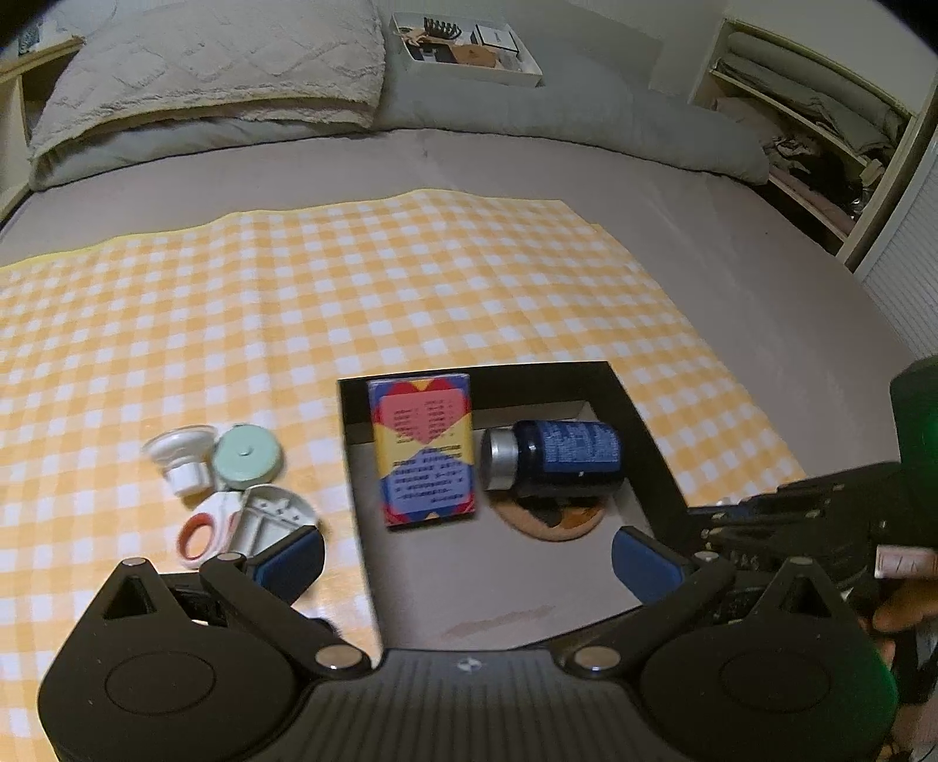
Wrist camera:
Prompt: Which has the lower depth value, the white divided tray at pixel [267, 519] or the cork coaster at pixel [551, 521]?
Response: The white divided tray.

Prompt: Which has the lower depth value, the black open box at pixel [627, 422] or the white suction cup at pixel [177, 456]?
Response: The white suction cup.

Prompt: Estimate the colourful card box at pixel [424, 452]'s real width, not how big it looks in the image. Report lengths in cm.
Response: 6.0cm.

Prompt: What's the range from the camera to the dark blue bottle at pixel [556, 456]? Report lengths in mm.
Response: 265mm.

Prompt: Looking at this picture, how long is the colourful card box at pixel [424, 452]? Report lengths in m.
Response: 0.090m.

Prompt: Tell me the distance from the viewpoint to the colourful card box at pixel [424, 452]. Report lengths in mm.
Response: 265mm.

